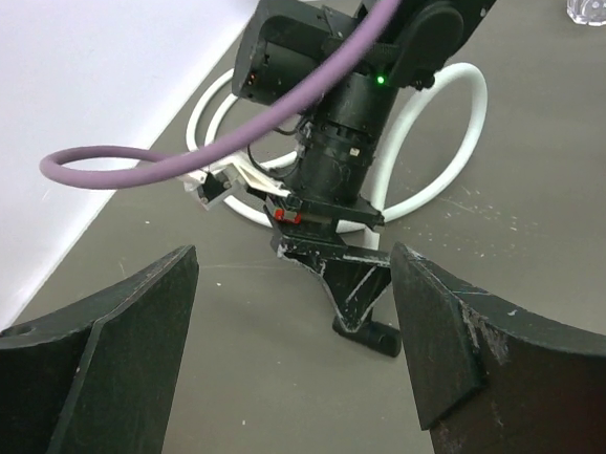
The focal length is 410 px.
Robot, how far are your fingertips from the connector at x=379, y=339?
About 26.1 centimetres
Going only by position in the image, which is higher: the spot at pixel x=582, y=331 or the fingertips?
The fingertips
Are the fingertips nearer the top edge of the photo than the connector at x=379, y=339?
Yes
